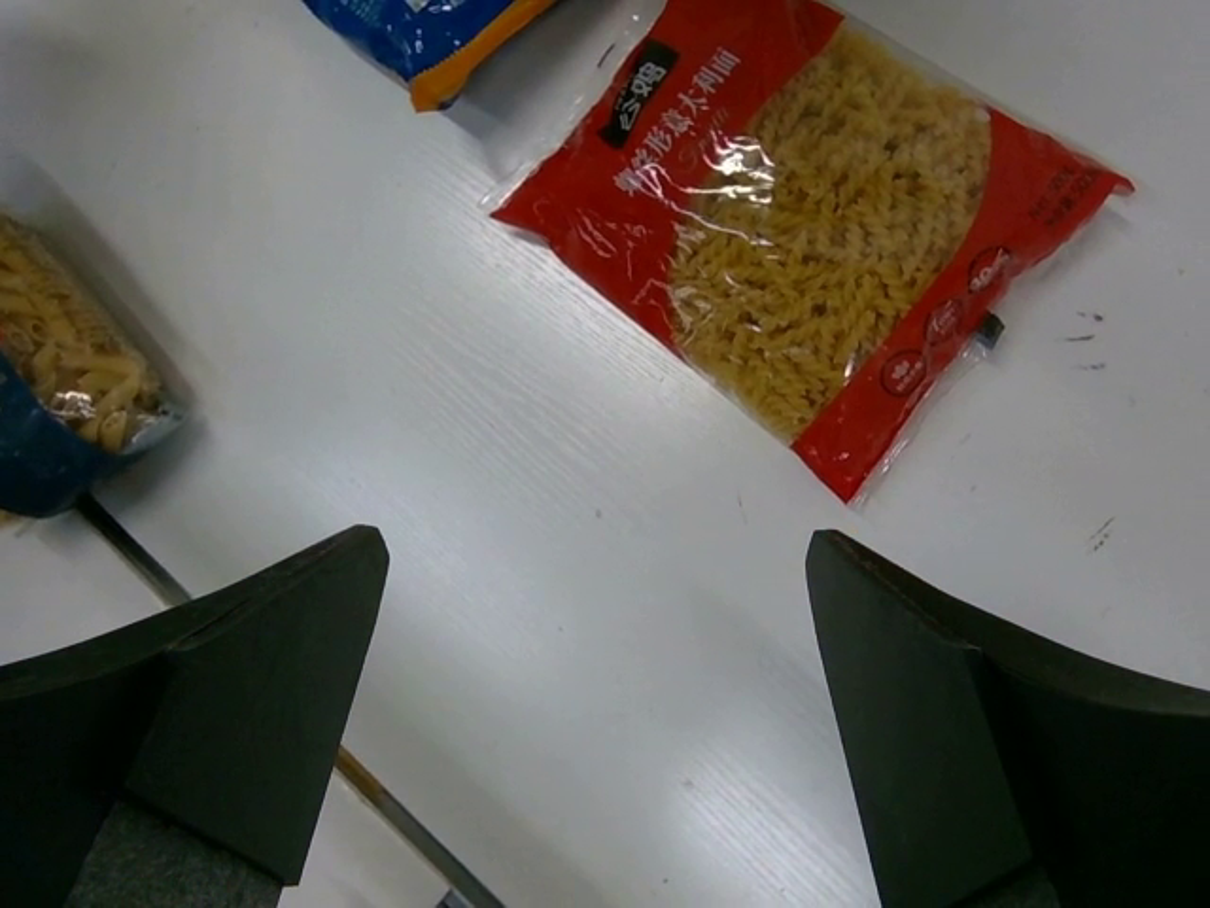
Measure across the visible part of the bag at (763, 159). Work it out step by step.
Physical size: about 20.0 cm
Endpoints: (632, 53), (976, 332)
Apparent size = sqrt((976 - 632)^2 + (332 - 53)^2) = 443 px
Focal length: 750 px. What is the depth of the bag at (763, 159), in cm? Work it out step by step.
Distance from the camera = focal length * physical size / apparent size = 750 * 20.0 / 443 = 33.9 cm
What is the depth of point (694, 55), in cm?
32.7
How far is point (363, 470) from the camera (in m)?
0.411
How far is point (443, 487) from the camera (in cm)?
40.0
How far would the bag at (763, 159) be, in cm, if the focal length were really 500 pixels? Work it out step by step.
Distance from the camera = focal length * physical size / apparent size = 500 * 20.0 / 443 = 22.6 cm
